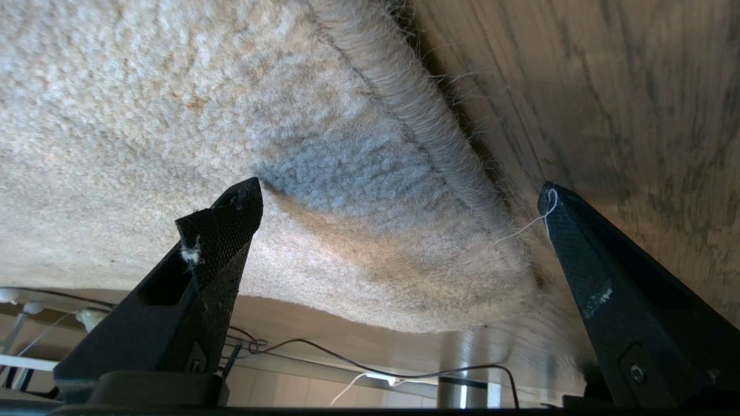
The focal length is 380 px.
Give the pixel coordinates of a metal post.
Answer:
(462, 394)

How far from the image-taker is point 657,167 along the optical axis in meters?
0.101

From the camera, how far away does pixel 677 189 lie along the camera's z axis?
107 mm

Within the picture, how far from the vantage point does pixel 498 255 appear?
0.530 ft

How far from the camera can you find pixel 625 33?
0.230 feet

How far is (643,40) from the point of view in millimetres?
71

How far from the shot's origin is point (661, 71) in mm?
76

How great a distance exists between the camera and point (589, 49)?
0.245ft

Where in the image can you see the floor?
[635,115]
